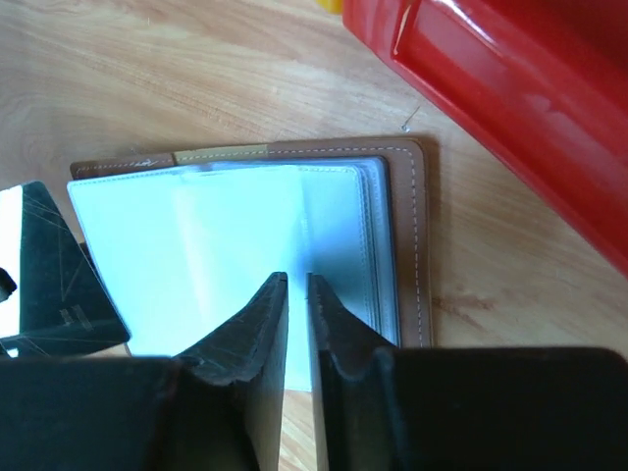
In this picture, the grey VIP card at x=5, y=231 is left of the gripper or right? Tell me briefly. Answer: With the gripper as reference, the grey VIP card at x=5, y=231 sits to the left.
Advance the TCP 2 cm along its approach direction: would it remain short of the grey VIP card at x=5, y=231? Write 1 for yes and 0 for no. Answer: 1
